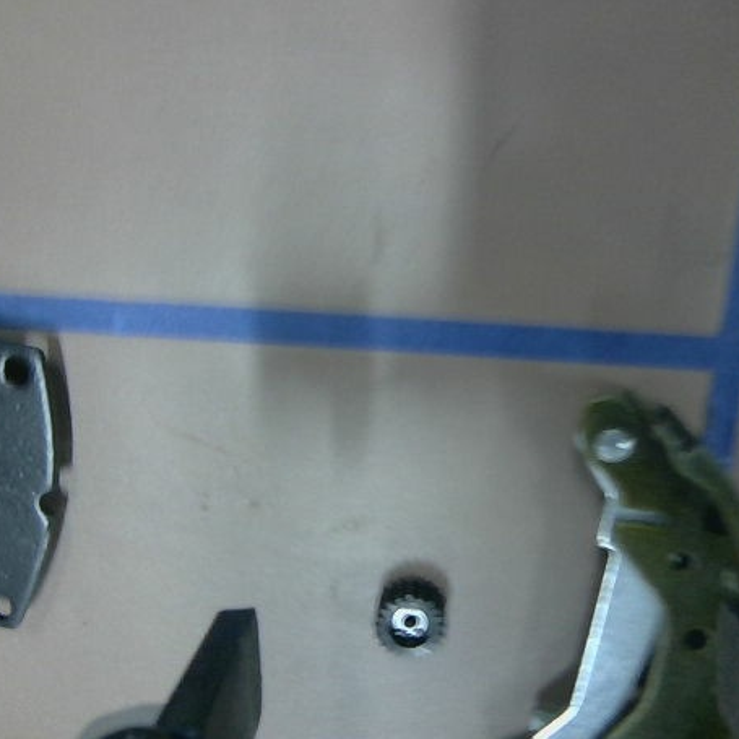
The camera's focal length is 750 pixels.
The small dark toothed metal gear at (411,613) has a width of 2.2 centimetres.
